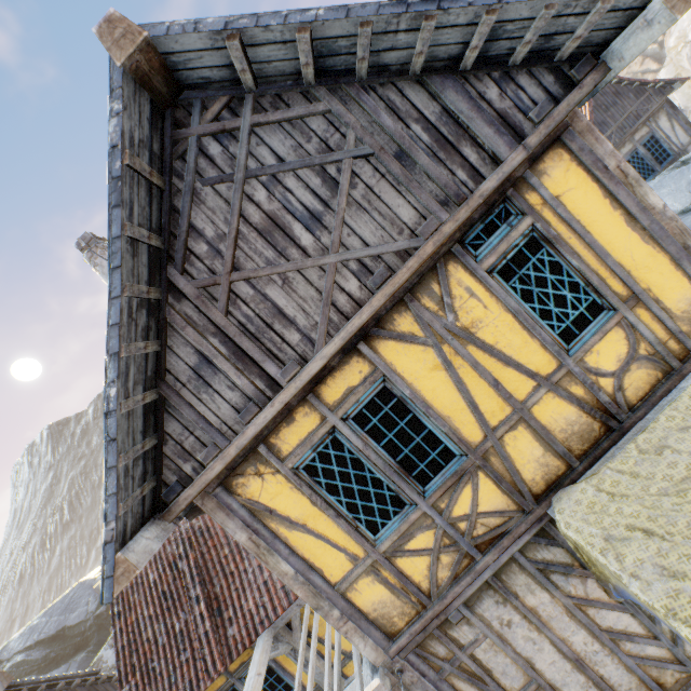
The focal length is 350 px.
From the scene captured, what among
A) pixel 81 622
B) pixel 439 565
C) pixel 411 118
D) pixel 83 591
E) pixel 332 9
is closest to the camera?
pixel 332 9

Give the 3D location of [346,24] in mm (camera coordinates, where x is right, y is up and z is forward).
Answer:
(4, 2515, 2705)

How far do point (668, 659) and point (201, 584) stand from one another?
8197 mm

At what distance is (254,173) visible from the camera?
11.0 ft

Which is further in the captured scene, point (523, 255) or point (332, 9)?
point (523, 255)

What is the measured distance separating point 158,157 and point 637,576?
534 centimetres

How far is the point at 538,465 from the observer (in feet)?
12.7

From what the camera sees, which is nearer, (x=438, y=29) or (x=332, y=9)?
(x=332, y=9)

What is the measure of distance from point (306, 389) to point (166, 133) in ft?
9.33

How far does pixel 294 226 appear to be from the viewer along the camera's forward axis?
3.41m

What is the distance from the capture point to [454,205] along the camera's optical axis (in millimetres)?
3412

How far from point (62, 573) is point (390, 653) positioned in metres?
104

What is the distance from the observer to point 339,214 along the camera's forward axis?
338cm

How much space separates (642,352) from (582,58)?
302 centimetres

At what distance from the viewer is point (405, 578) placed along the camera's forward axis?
392cm

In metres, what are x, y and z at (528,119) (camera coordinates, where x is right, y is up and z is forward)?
(1.78, 2.20, 3.36)

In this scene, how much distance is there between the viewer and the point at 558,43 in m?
3.12

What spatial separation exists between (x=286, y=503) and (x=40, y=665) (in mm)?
30900

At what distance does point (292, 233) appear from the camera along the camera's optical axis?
342 centimetres

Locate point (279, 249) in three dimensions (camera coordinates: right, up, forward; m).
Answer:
(-0.66, 0.95, 3.43)

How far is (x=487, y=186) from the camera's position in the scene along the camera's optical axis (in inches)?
132

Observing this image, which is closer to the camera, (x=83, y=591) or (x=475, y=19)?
(x=475, y=19)

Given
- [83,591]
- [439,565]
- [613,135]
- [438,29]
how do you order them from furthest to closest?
[83,591], [613,135], [439,565], [438,29]
